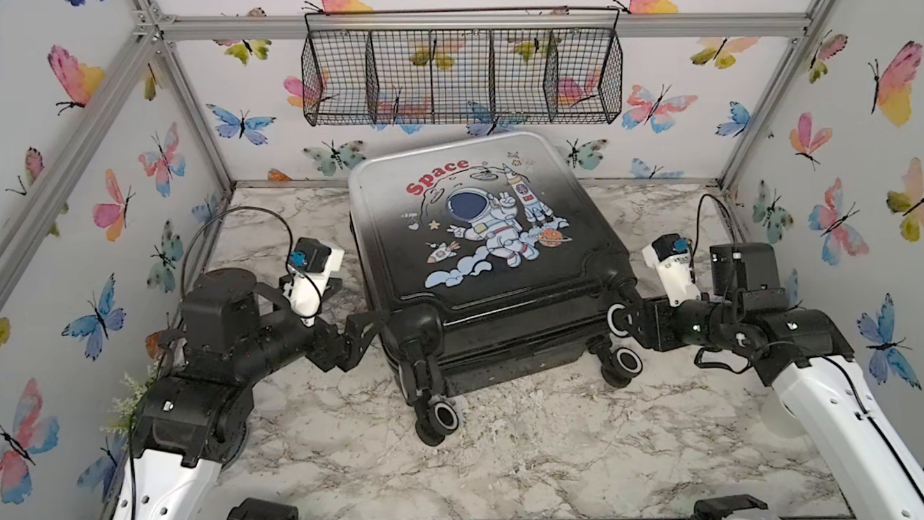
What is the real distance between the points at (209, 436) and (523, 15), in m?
0.836
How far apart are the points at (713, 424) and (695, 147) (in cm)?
60.6
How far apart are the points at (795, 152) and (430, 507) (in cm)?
93.7
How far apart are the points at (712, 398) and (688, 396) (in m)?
0.041
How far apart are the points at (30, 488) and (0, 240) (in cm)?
34.5
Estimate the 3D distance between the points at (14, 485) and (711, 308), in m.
0.909
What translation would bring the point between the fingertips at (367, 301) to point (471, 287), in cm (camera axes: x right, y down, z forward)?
13.7, -1.0, 7.9
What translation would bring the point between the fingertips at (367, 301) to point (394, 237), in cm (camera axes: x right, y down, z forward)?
2.1, -8.1, 13.5
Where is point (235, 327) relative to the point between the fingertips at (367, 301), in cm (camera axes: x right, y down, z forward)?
-9.8, 0.2, -17.6
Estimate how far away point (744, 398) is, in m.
0.908
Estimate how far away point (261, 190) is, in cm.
122.7
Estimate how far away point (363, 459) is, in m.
0.846
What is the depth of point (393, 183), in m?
0.908
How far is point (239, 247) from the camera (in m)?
1.119
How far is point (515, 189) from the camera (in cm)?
89.3
